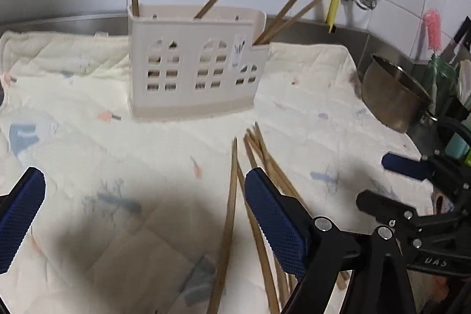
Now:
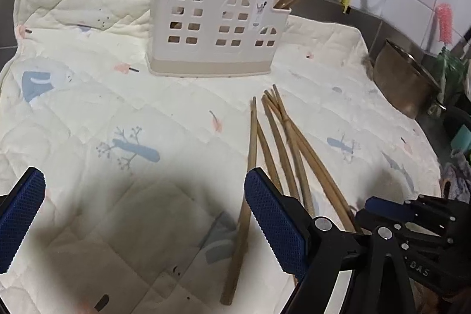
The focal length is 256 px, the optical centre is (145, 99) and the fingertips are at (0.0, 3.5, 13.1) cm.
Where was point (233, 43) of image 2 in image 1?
[213, 85]
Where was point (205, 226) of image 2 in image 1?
[185, 271]
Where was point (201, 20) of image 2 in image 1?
[178, 66]
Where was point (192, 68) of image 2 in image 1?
[173, 112]
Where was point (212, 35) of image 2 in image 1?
[190, 80]
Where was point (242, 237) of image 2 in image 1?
[220, 277]
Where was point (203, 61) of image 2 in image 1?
[184, 104]
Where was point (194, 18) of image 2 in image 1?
[171, 65]
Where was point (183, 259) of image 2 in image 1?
[164, 303]
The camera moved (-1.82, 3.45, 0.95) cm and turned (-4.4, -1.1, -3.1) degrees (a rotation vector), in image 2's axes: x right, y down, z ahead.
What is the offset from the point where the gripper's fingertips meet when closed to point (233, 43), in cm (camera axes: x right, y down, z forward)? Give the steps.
Match in image 1: (213, 85)
Lens distortion: too large to triangulate
Estimated depth: about 31.6 cm
Right of the camera: about 11.6 cm
Down from the camera: about -7.3 cm
From the fingertips = (right, down, depth) - fingertips = (11.6, -7.3, 31.6) - (0.0, 3.5, 13.1) = (11.6, -10.8, 18.5) cm
Is that point where the fingertips would close? no
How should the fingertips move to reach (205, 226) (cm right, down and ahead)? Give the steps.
Match in image 1: (185, 271)
Lens distortion: too large to triangulate
Estimated depth: about 18.1 cm
Right of the camera: about 4.8 cm
Down from the camera: about 10.1 cm
From the fingertips = (right, down, depth) - fingertips = (4.8, 10.1, 18.1) - (0.0, 3.5, 13.1) = (4.8, 6.6, 5.0) cm
Is that point where the fingertips would close? no
